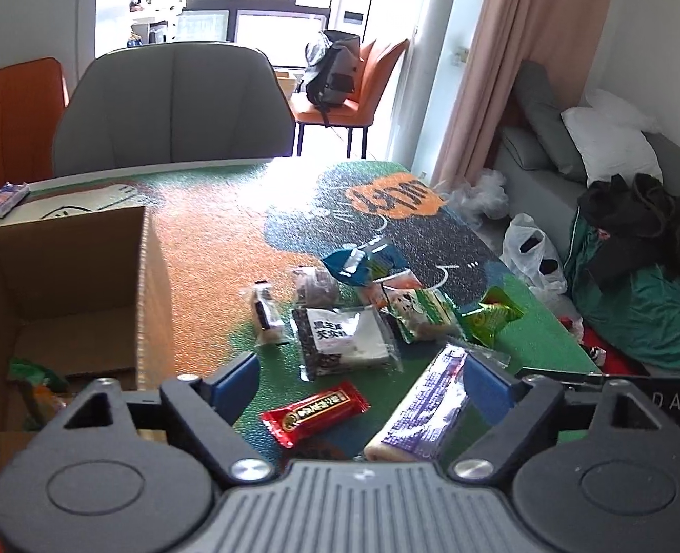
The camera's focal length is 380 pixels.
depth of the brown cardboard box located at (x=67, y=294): 25.5 centimetres
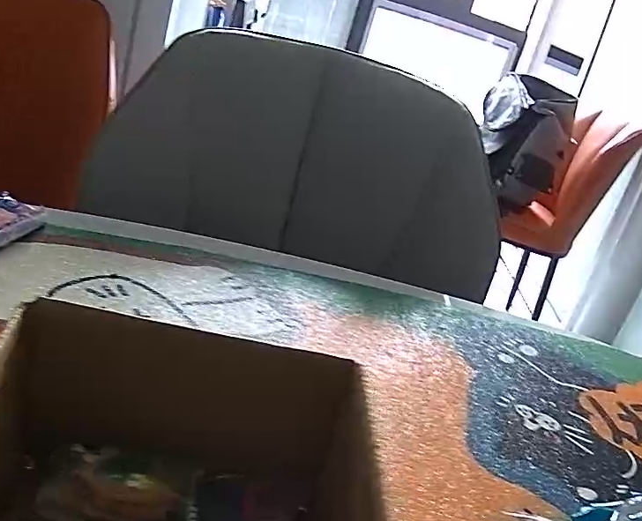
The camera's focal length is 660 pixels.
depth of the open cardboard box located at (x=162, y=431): 28.9 centimetres
